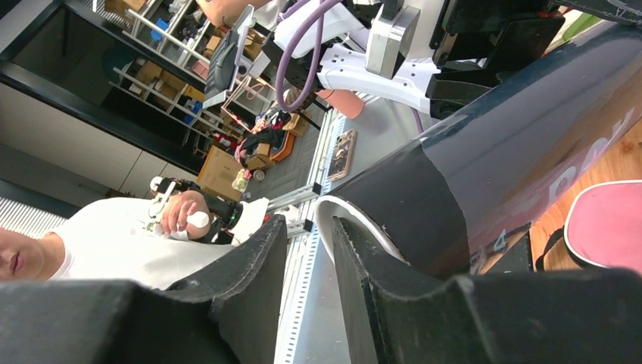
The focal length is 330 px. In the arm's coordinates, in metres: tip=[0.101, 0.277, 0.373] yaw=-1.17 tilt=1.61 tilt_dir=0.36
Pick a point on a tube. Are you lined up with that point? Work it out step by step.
Tube: at (447, 202)
Spot straight below the gripper: (575, 358)
Error right in the picture ≈ 0.056 m (measured parallel to the ground, though from here the point appears left of the landing spot)
Error up in the picture ≈ -0.011 m (measured parallel to the ground, though from here the point appears above the landing spot)
Picture right, in the arm's axes = (cos(yaw), sin(yaw)) = (cos(-1.17), sin(-1.17)) = (0.390, -0.921)
Picture up, in the arm's axes = (-sin(yaw), cos(yaw)) = (0.921, 0.390)
Move = error right · picture right + error up · picture up = 0.056 · (0.390, -0.921) + (-0.011) · (0.921, 0.390) = (0.012, -0.056) m
Target = tip + move = (0.101, 0.277) + (0.012, -0.056) = (0.113, 0.221) m
Length of the move = √(0.012² + (-0.056)²) = 0.057 m
Lined up (within 0.02 m)? 0.057 ≥ 0.02, so no
